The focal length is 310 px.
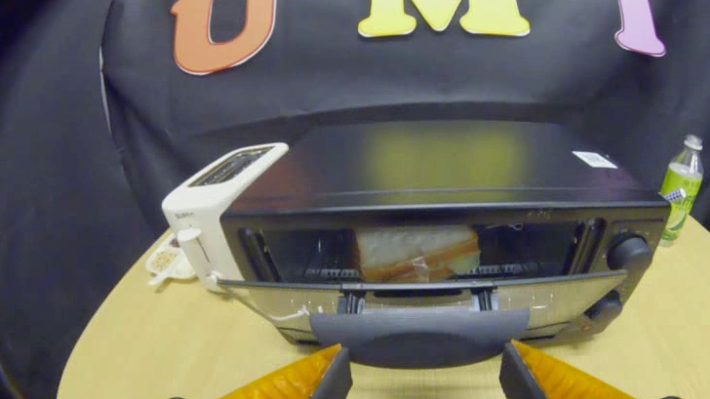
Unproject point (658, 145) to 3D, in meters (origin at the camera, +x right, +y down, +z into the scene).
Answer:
(0.807, -0.207, 0.543)

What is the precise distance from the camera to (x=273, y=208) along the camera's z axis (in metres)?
0.20

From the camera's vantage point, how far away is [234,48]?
61.1cm

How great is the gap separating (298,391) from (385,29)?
0.69 metres

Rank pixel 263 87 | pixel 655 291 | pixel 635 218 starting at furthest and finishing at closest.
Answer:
1. pixel 263 87
2. pixel 655 291
3. pixel 635 218

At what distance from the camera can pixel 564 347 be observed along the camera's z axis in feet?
0.70

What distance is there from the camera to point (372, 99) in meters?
0.63

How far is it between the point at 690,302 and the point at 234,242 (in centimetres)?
50.1

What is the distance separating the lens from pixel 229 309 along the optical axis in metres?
0.35

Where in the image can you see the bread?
(416,253)

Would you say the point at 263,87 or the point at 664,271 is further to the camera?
the point at 263,87

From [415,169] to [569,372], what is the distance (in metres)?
0.18

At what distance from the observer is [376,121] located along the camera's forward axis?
64.8cm

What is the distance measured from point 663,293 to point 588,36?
664 mm

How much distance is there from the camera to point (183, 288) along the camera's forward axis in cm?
39.8

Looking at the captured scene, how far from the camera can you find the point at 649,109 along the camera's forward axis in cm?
51.3

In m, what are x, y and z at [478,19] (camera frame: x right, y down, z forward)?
(0.230, -0.456, 0.532)
